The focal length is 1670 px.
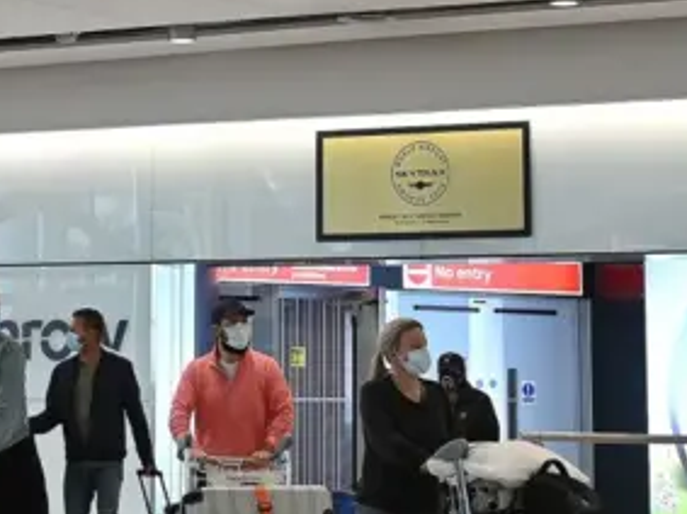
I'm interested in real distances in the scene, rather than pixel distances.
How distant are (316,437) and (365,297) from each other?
1.21 meters

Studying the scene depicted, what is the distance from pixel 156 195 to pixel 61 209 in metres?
0.83

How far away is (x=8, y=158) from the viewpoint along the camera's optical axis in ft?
43.1

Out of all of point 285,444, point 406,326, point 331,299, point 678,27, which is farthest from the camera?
point 331,299

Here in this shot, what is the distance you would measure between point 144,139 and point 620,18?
12.4 feet

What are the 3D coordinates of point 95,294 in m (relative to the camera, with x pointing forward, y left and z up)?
(12.81, 1.89, -0.29)

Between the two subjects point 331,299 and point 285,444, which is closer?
point 285,444

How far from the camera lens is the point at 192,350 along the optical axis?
41.7ft

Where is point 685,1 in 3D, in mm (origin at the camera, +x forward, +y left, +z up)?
(10339, -2106, 1574)

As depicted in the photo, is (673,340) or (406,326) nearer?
(406,326)

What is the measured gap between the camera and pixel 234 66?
12.2 meters

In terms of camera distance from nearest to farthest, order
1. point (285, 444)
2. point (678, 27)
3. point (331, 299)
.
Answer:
1. point (285, 444)
2. point (678, 27)
3. point (331, 299)

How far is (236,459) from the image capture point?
8.30m

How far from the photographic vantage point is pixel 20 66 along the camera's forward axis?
42.0ft

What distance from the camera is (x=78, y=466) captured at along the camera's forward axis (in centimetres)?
986

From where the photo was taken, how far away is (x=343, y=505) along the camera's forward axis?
1373 centimetres

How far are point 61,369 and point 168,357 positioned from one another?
292cm

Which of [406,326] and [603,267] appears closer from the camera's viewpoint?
[406,326]

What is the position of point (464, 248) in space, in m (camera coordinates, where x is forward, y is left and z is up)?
(11.80, -0.86, 0.06)

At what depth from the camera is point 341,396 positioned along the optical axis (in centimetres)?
1330

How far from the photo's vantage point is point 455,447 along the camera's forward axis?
5908 mm

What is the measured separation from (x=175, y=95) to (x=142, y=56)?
15.5 inches

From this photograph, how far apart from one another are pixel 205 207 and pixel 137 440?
11.2ft
